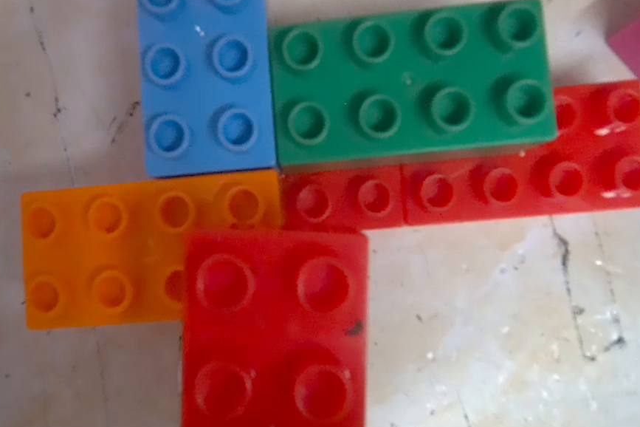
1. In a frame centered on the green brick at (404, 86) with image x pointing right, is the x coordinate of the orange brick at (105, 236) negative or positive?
negative
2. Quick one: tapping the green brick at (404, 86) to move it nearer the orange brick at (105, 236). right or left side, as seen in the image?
right
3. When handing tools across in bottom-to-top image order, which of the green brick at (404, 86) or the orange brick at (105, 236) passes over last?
the green brick
